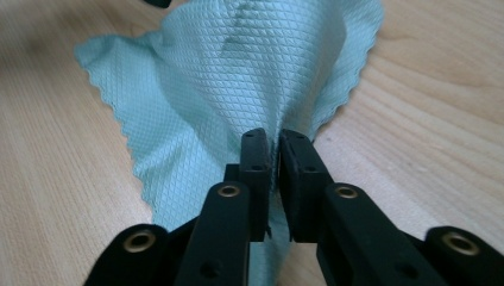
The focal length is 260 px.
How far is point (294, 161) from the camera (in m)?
0.081
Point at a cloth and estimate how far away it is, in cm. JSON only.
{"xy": [247, 64], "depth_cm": 10.8}
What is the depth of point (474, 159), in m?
0.124
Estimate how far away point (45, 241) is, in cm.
13.3
